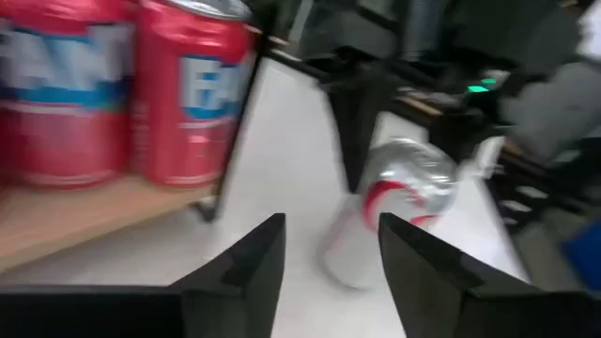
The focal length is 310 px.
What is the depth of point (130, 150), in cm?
19.9
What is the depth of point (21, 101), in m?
0.139
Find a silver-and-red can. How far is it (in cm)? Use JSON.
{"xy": [408, 187], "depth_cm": 19.9}
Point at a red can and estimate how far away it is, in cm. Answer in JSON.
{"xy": [194, 36], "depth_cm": 15.3}
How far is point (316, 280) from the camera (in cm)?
25.8
